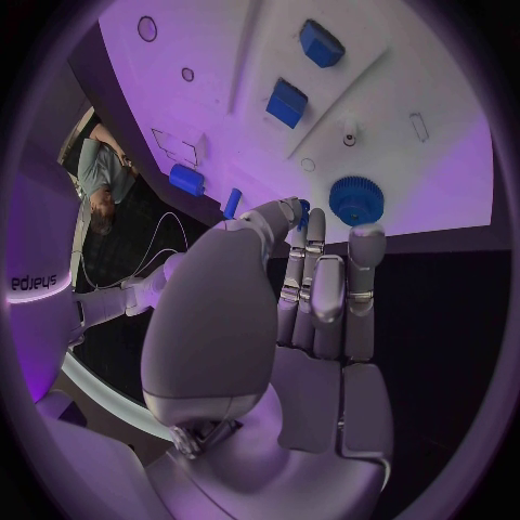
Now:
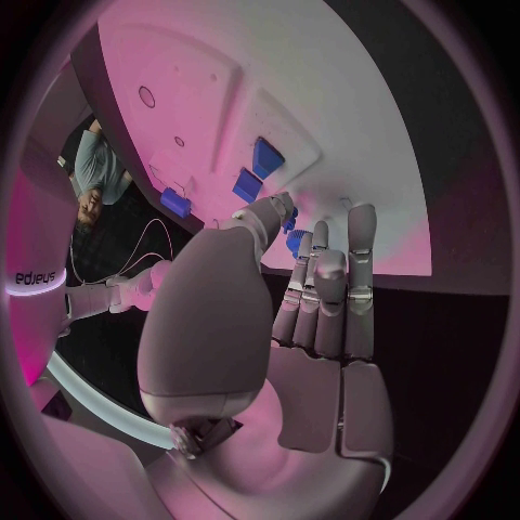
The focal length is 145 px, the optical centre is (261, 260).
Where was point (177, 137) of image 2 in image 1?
[184, 68]
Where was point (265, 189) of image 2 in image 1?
[311, 109]
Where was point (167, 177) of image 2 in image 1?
[174, 141]
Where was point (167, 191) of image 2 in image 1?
[175, 168]
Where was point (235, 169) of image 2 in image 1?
[267, 86]
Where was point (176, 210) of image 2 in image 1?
[187, 188]
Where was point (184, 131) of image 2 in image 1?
[195, 56]
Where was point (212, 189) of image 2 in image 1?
[231, 142]
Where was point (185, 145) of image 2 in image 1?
[196, 77]
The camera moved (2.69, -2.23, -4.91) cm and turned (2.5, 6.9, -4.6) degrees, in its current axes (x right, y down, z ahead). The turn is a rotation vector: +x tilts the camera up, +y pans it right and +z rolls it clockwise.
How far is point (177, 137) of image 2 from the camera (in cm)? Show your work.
In image 1: (184, 68)
Lens distortion: too large to triangulate
Depth ≈ 11.3 cm
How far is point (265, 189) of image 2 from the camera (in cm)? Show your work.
In image 1: (311, 109)
Lens distortion: too large to triangulate
Depth ≈ 13.0 cm
